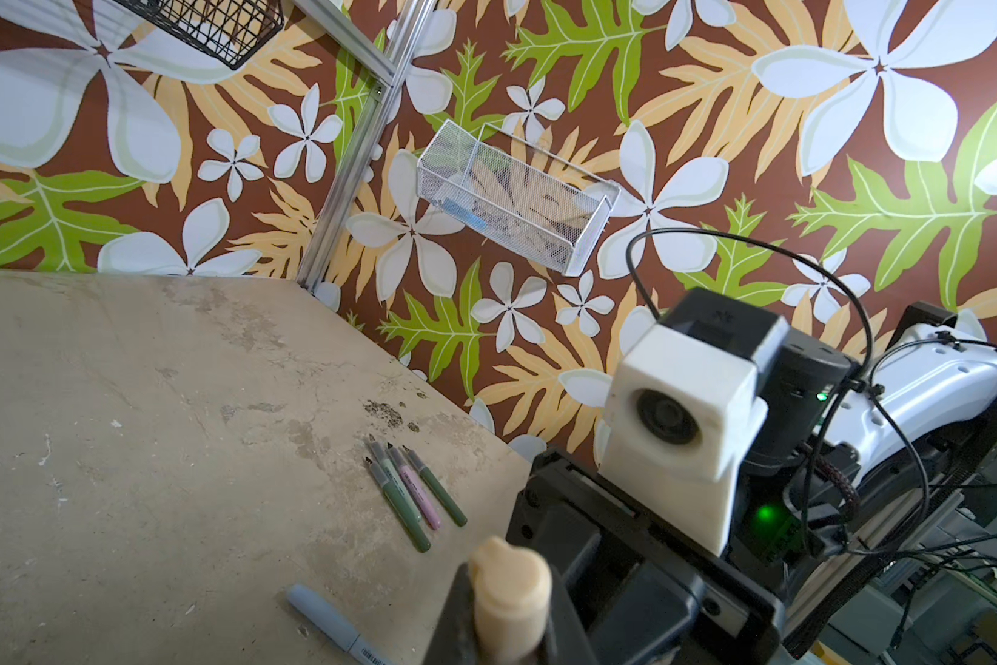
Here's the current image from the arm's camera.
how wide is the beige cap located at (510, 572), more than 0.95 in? no
